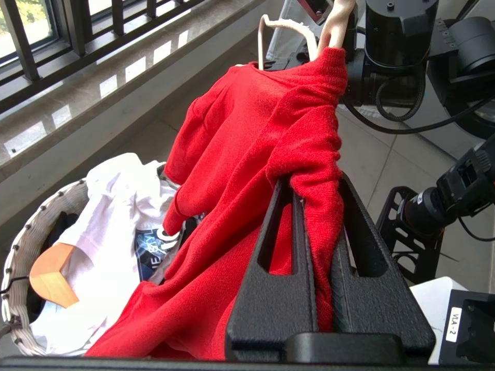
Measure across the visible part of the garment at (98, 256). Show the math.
True span ~ 15.3 cm
Edge pixels: (57, 240), (138, 272)
Apparent span = sqrt((138 - 57)**2 + (272 - 240)**2) = 87 px
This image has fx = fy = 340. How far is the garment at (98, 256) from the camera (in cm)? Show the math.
Distance from the camera = focal length * true span / apparent span = 340 * 15.3 / 87 = 59.8 cm
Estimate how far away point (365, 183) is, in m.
1.418
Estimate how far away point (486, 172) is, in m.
0.518
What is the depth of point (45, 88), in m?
0.795
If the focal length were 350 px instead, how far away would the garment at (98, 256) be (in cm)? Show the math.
Distance from the camera = focal length * true span / apparent span = 350 * 15.3 / 87 = 61.6 cm
